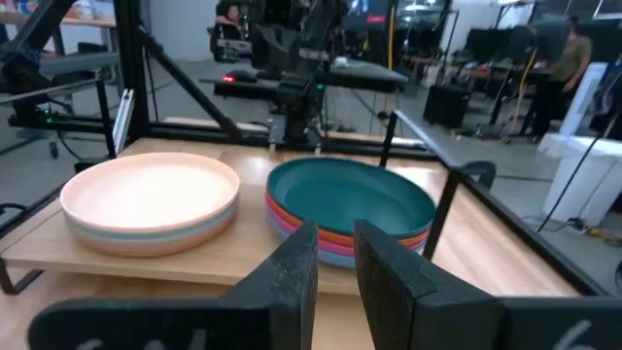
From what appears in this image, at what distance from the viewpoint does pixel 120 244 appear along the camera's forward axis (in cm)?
28.7

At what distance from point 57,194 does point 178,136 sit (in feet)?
1.01

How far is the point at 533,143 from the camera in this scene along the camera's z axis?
4.18m

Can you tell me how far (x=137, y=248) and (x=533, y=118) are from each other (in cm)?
486.2

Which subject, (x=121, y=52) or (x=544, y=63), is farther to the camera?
(x=544, y=63)

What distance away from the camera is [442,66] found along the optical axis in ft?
14.90

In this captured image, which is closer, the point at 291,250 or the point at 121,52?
the point at 291,250

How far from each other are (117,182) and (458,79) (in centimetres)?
487.1

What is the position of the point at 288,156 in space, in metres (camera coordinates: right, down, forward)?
(-0.049, -0.048, 0.719)

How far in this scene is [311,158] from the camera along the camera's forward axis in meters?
0.45

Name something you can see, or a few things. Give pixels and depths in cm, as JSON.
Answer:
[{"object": "shelf", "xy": [194, 264], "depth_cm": 30.3}]

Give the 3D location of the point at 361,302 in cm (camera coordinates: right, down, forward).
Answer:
(5.7, 13.9, 34.6)

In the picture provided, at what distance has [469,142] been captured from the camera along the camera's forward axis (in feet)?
12.54

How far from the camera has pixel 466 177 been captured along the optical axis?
681 mm

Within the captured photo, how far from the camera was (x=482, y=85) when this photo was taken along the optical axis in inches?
167.25

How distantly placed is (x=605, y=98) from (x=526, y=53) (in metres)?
0.95

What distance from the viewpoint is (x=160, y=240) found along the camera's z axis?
0.30 meters

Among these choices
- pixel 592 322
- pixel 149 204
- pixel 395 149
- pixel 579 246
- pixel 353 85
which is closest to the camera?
pixel 592 322
